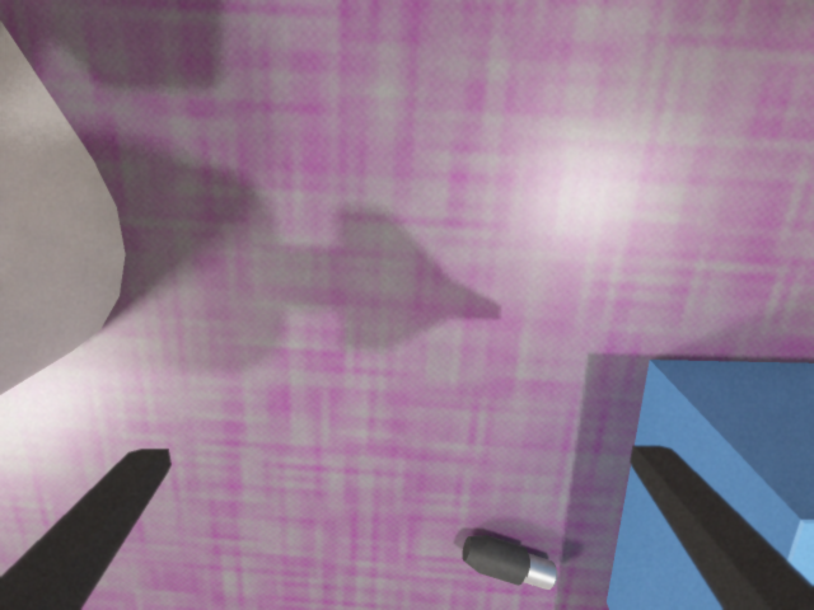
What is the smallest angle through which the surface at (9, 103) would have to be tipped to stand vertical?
0°
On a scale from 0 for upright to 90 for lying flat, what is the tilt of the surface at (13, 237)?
0°
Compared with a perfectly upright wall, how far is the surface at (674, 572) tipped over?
0°
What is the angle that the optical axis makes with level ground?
70°
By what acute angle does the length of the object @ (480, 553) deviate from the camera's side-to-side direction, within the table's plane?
19°
